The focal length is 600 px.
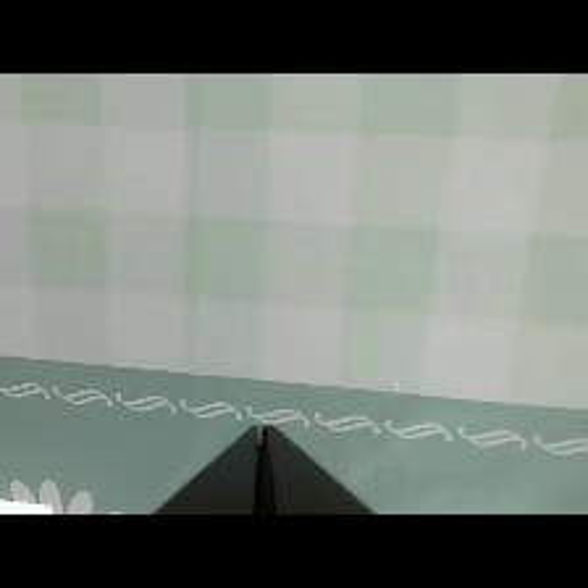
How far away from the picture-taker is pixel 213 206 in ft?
0.979

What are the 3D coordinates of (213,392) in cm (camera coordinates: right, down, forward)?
(-2.2, 3.6, 32.7)

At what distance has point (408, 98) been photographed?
0.271 m

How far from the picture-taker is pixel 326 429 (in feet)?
1.060

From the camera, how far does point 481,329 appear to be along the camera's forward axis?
0.965 ft

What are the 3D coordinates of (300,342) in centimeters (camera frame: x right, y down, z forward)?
(2.3, 0.8, 31.1)

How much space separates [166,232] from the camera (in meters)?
0.306

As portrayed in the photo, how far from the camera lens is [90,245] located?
0.314 meters

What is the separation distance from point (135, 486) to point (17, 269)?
5.52 inches

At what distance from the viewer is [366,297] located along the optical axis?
299mm

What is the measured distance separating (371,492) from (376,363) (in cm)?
7.5

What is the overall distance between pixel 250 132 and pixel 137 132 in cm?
5.6

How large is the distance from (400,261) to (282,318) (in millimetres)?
65

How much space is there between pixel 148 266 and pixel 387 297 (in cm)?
12.3

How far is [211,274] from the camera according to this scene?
308 millimetres

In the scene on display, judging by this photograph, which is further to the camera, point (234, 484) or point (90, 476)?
point (90, 476)

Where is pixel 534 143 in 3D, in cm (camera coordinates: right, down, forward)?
(12.4, -8.1, 26.8)

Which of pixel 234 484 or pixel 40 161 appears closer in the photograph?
pixel 234 484

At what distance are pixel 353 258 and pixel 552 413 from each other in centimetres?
12.7

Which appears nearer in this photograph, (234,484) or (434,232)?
(234,484)

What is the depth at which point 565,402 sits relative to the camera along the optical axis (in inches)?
11.76
